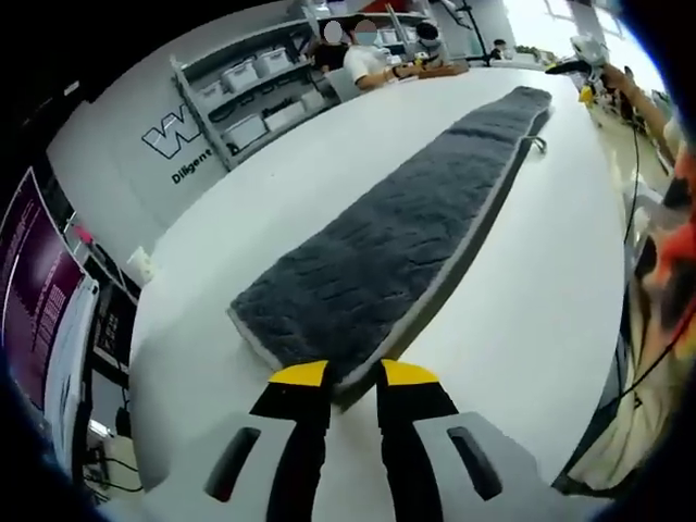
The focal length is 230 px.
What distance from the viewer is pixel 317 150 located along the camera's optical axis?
0.48m

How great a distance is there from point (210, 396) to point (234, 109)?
2856mm

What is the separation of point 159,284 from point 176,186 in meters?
2.26

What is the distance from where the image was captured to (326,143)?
50.1cm

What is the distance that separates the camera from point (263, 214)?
0.34 m

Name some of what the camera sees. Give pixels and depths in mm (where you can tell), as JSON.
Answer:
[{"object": "person", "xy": [359, 60]}, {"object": "monitor", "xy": [44, 294]}, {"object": "white table", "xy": [544, 305], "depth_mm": 104}, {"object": "long grey towel", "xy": [402, 228]}]

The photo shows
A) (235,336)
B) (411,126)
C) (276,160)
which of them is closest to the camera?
(235,336)

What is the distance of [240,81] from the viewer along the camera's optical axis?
141.8 cm

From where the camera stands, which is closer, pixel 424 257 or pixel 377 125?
pixel 424 257

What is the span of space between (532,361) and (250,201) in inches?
18.84

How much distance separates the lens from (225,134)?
1.79 m

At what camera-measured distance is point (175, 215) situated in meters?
1.95

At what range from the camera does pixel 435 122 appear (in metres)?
0.36

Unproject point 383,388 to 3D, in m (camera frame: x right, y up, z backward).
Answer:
(0.013, -0.053, -0.085)

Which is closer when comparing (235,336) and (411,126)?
(235,336)

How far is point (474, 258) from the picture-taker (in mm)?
148

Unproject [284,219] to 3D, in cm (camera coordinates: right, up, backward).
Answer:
(-9.2, 5.7, -29.8)

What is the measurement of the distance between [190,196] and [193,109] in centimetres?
99.4
